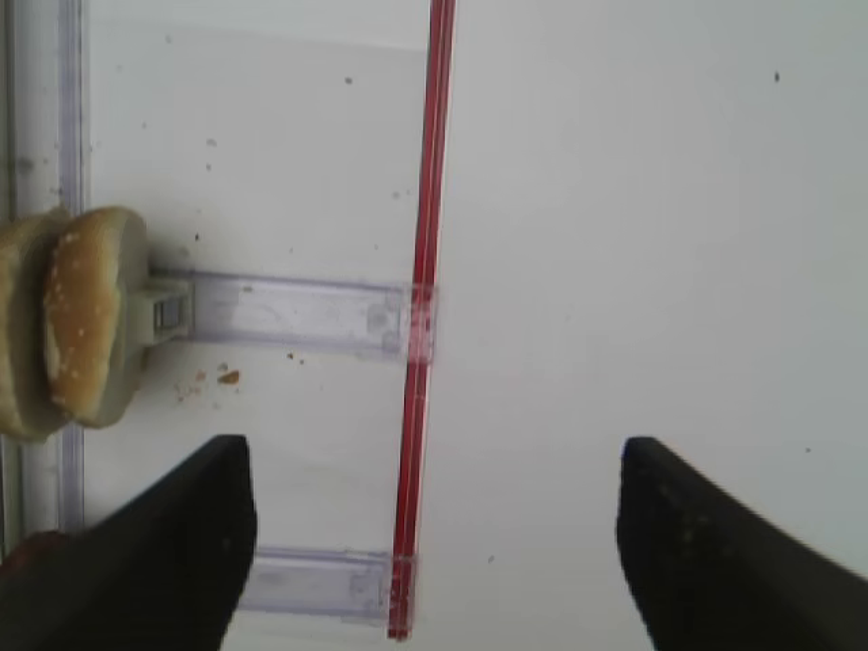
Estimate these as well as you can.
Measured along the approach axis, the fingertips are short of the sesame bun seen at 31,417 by 4.4 in.
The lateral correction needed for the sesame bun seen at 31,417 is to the left.
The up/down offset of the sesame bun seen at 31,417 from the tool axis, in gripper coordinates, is 2.0 in down.
